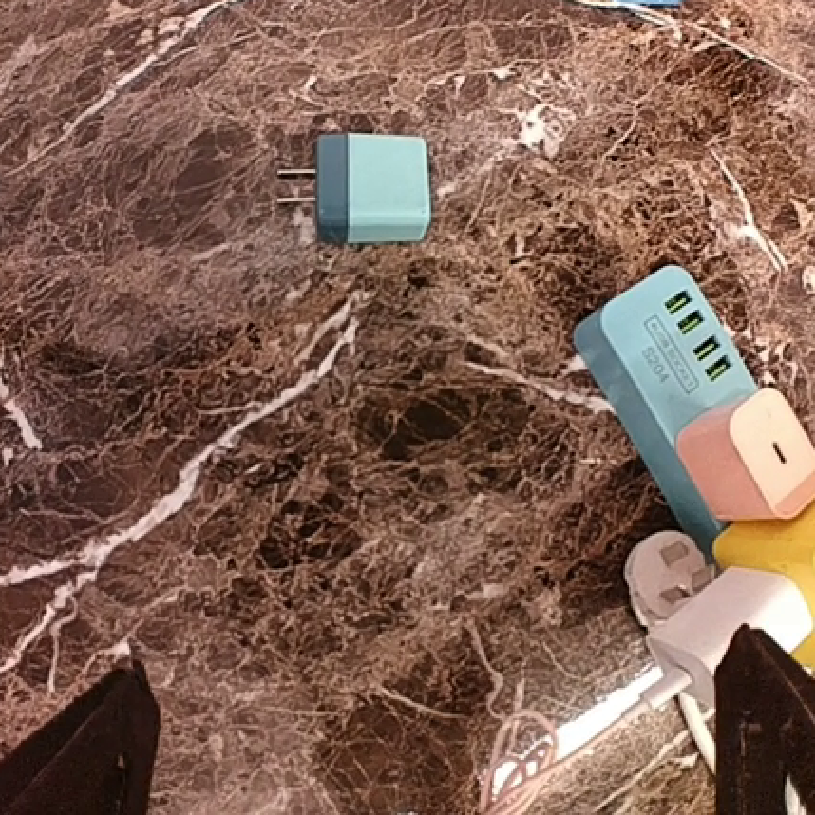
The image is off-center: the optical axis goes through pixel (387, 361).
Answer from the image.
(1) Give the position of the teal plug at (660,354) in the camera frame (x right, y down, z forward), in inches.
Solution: (4.1, -0.1, 9.3)
